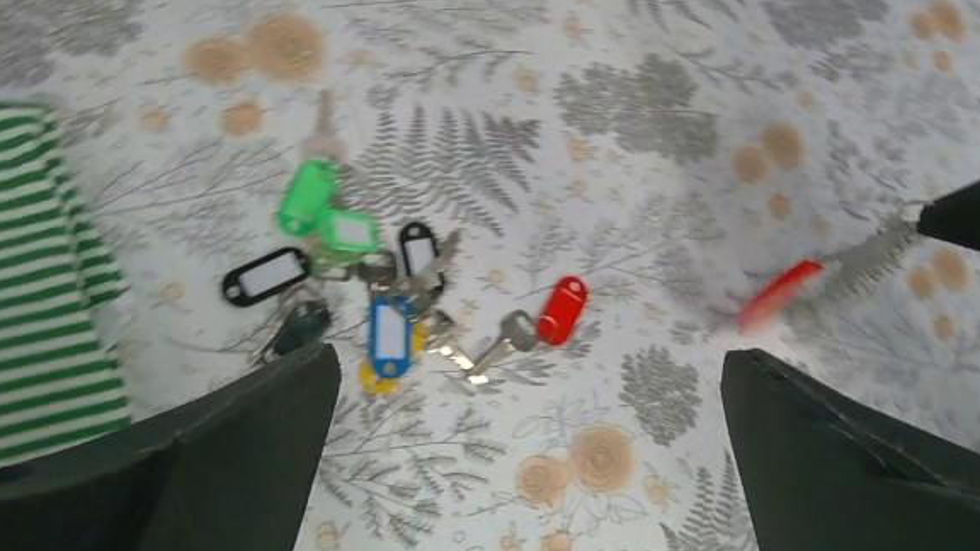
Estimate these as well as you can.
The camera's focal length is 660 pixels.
- In this photo, is the striped cloth seen at 60,395 on the right or the left side of the gripper? Format: JSON
- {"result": "left"}
- Is the striped cloth seen at 60,395 to the left or right of the red-tagged key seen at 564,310 in the image? Format: JSON
- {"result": "left"}
- Is 10 centimetres of forward travel too little to carry the fingertips to the point where they line up with the striped cloth seen at 60,395? Format: JSON
- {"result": false}
- is the striped cloth seen at 60,395 down or up from the red-tagged key in the frame
Format: JSON
- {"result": "down"}
- Suppose the gripper extends 30 centimetres forward. Do the fingertips end up beyond the point level with the red-tagged key? Format: JSON
- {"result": true}
